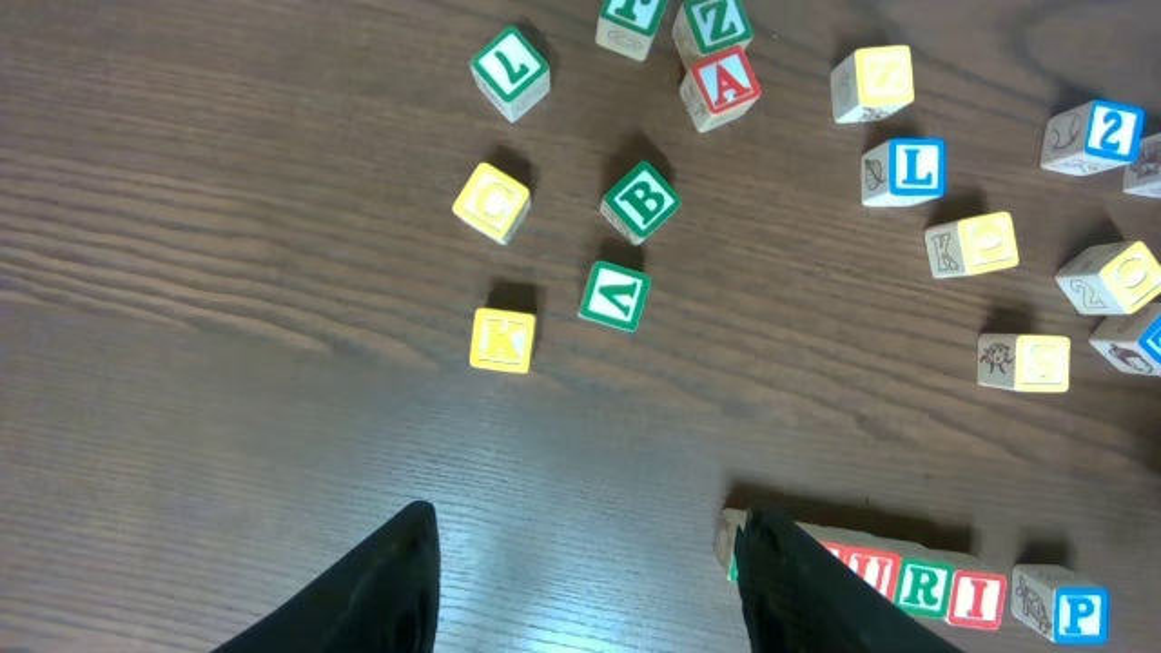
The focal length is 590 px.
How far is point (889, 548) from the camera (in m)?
0.318
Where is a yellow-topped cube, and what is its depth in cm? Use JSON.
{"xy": [494, 202], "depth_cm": 29.9}
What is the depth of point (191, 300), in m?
0.323
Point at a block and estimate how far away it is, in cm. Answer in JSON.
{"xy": [1094, 133], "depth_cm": 31.1}
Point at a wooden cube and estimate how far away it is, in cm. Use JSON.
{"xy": [873, 80], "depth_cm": 30.6}
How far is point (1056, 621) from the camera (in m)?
0.315
